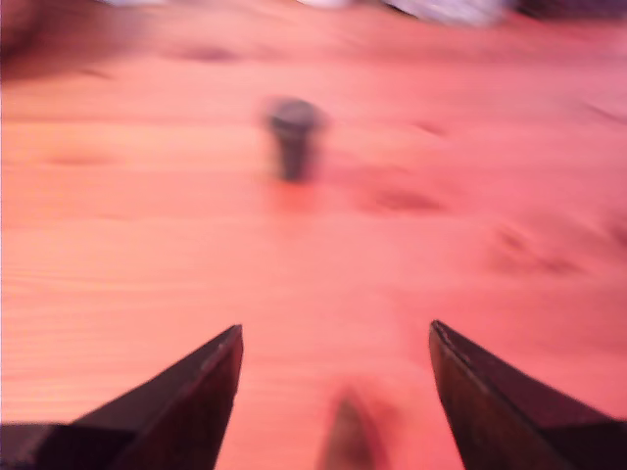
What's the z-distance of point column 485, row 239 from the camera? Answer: Looking through the camera, point column 485, row 239 is about 24.3 centimetres away.
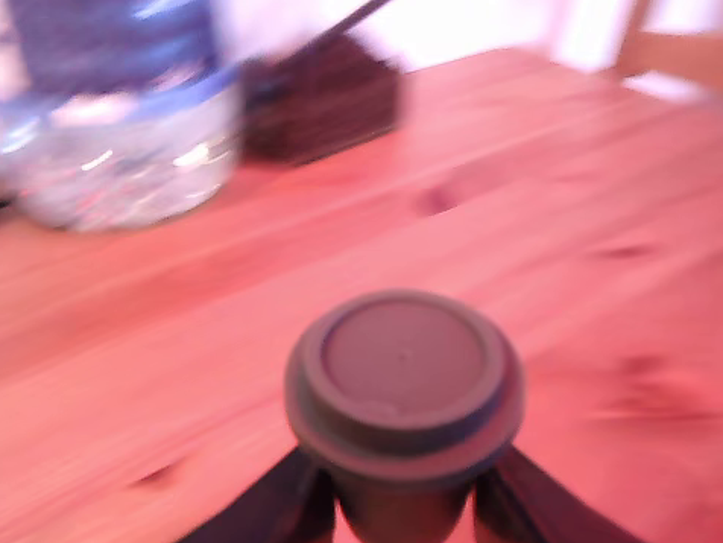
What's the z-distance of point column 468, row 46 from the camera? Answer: Looking through the camera, point column 468, row 46 is about 78.8 centimetres away.
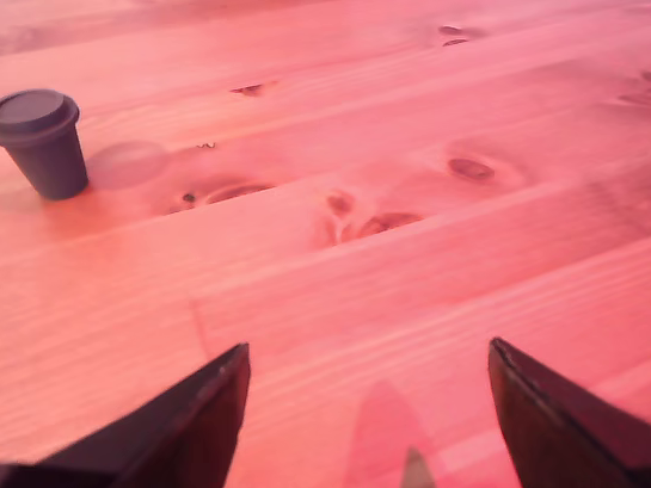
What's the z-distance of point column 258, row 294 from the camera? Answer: Looking through the camera, point column 258, row 294 is about 20.9 centimetres away.
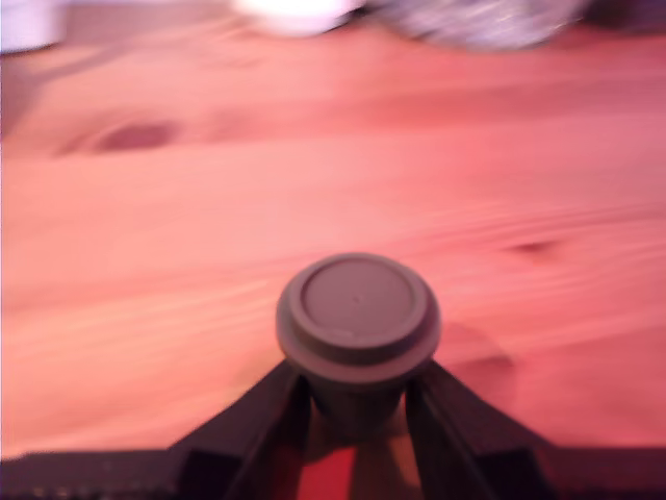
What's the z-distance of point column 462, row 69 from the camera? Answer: Looking through the camera, point column 462, row 69 is about 33.6 centimetres away.
